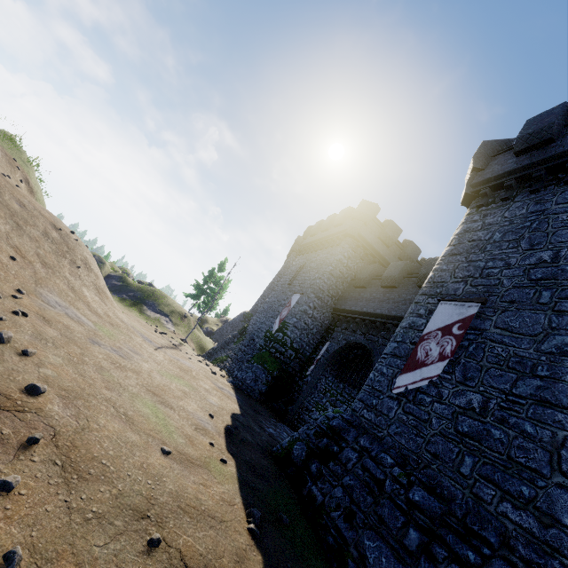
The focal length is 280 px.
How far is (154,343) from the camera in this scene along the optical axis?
47.9ft

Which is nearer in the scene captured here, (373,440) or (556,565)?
(556,565)

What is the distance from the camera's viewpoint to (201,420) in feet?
29.1

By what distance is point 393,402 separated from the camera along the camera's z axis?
30.8 ft

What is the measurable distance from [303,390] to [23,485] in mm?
16216

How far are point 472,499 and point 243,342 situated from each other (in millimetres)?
21101

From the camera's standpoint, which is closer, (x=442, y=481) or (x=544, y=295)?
(x=442, y=481)

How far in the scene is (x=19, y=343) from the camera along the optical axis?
5.95 metres

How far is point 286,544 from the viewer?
5.72 metres

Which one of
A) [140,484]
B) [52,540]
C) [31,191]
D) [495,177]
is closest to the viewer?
[52,540]

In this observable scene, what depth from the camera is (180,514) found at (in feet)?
14.9

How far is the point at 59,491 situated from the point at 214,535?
245 cm

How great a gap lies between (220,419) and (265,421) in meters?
5.49

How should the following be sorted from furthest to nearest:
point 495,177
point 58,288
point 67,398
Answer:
point 495,177, point 58,288, point 67,398

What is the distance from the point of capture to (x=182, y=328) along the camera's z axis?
2742cm

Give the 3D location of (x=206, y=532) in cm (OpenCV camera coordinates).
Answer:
(-124, 399, 455)

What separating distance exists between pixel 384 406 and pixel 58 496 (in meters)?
8.74

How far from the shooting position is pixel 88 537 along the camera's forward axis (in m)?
3.45

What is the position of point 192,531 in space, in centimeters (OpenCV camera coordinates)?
(-142, 382, 439)

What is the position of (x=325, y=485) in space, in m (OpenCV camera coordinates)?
(1.23, 5.98, 8.45)

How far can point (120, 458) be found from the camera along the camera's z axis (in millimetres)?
4805

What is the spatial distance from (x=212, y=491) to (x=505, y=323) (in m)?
8.72

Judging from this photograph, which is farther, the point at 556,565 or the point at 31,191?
the point at 31,191
